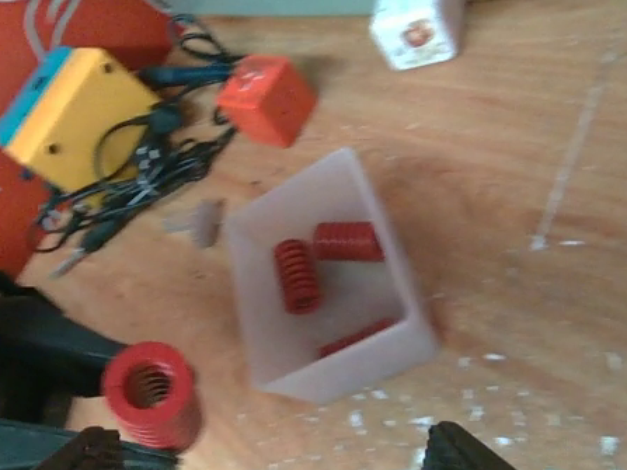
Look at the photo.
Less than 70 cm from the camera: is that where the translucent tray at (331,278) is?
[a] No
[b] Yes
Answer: b
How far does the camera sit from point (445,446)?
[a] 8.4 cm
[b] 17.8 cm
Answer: a
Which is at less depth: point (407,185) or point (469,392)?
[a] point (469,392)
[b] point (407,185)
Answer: a
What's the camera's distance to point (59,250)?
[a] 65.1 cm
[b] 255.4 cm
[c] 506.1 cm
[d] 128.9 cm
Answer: a
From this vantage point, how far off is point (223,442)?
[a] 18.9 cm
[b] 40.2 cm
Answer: b
